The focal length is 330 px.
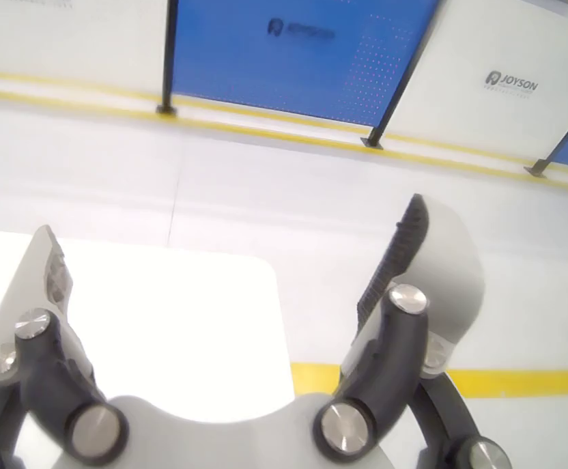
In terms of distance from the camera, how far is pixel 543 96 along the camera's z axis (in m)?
2.41

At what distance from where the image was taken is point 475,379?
1195mm

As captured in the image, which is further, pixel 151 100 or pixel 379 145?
pixel 379 145

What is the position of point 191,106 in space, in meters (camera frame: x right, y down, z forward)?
(-0.601, -0.827, 2.004)

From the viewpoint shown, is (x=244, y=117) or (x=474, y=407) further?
(x=244, y=117)

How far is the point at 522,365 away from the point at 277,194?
3.870 ft

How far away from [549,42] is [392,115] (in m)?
1.04

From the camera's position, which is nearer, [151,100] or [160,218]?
[160,218]

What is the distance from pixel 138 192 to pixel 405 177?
1.56 metres

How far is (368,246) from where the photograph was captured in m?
1.57

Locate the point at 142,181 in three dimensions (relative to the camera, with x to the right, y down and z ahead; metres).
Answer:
(-0.669, -0.245, 1.450)

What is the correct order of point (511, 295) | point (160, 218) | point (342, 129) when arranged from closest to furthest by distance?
point (160, 218) < point (511, 295) < point (342, 129)

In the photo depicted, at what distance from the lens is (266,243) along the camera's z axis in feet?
4.62

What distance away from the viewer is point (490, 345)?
53.41 inches

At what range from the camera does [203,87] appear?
194.6 centimetres

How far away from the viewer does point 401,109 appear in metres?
2.32

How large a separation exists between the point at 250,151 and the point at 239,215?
54.1cm

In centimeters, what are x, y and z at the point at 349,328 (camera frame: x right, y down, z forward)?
(22.3, 33.1, 123.6)

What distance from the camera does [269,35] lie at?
5.940ft

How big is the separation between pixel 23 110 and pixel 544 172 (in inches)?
148.44

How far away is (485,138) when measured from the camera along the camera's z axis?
2.60 metres

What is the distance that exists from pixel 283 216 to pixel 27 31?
1799 mm

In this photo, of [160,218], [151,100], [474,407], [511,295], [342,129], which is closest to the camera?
[474,407]
